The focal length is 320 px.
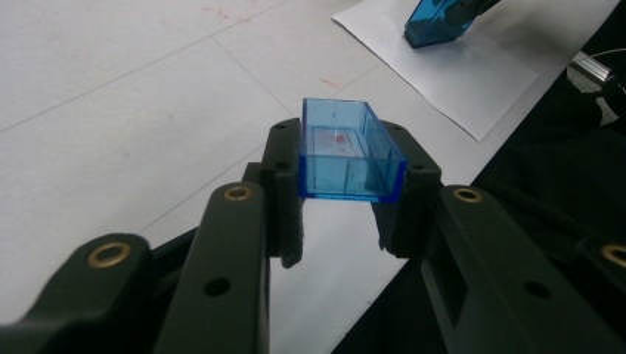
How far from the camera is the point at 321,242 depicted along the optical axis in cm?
17.6

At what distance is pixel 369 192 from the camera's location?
3.54 inches

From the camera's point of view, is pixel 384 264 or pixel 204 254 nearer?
pixel 204 254

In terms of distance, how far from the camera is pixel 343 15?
10.38 inches

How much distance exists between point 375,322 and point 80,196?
0.165 m

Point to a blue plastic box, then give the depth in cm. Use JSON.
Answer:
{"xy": [440, 21], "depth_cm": 24.4}

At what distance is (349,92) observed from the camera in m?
0.229

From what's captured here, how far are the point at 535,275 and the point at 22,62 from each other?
264 mm

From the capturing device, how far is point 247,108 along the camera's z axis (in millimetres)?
206

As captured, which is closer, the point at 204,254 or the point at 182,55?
the point at 204,254

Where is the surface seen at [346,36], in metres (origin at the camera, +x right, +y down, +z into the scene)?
(0.028, -0.112, 0.255)

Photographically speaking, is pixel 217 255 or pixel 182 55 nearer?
pixel 217 255

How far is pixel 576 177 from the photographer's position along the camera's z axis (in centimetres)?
24.9

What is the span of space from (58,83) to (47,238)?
0.314ft

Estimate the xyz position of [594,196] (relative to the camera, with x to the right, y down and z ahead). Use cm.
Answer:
(21.2, 1.5, 23.8)

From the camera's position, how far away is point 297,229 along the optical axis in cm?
9.0

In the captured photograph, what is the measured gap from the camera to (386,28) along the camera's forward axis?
0.267 metres

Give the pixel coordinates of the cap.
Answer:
(349, 149)

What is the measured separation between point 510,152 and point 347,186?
237 millimetres
